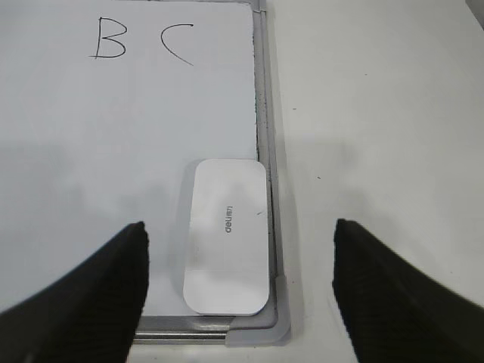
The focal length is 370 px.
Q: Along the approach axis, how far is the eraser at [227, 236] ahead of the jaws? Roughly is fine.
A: 0.14 metres.
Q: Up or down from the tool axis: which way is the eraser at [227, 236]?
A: Down.
